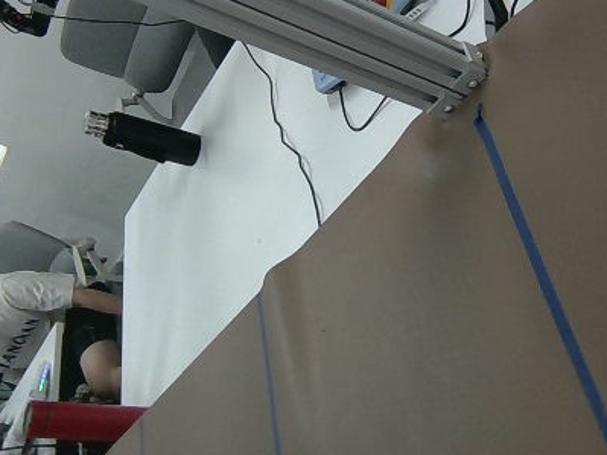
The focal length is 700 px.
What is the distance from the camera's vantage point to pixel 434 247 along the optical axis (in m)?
0.610

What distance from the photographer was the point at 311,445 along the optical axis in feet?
2.361

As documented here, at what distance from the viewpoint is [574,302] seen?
1.555ft

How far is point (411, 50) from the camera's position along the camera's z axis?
0.553 metres

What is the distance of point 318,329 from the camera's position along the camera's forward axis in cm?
74.6

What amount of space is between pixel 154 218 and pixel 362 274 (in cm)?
100.7

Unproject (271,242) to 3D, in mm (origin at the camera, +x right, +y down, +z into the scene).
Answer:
(-49, 23, 1107)

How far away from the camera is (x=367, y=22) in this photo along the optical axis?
0.525 meters

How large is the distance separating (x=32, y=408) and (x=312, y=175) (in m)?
0.661

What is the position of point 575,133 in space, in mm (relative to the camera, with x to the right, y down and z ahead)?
(198, -69, 498)

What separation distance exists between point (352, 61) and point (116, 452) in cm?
90.2

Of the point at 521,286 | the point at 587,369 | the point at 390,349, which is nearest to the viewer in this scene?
the point at 587,369

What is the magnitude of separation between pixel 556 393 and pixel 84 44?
7.939 ft

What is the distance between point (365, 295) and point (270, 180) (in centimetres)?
50.6

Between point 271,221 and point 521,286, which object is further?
point 271,221

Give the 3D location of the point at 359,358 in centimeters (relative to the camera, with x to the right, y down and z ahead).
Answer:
(5.4, 12.5, 67.5)

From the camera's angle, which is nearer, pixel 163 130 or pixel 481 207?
pixel 481 207

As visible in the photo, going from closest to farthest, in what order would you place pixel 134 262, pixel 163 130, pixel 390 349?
1. pixel 390 349
2. pixel 163 130
3. pixel 134 262

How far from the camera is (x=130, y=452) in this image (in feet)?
3.800

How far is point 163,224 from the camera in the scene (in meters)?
1.559

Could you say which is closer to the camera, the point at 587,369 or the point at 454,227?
the point at 587,369

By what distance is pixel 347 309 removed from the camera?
70.8 cm

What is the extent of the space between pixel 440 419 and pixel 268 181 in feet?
2.156
